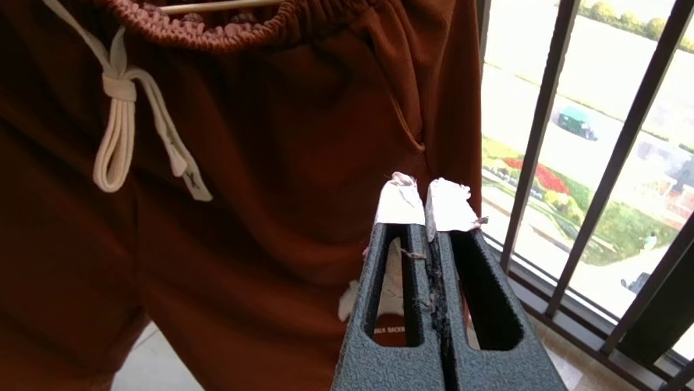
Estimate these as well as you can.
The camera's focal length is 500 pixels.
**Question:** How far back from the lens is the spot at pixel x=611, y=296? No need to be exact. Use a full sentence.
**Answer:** The depth at the spot at pixel x=611, y=296 is 96 cm.

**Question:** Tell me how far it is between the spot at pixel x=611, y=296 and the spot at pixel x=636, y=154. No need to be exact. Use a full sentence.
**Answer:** The straight-line distance between the spot at pixel x=611, y=296 and the spot at pixel x=636, y=154 is 37 cm.

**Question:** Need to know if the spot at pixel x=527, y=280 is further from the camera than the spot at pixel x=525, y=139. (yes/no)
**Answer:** Yes.

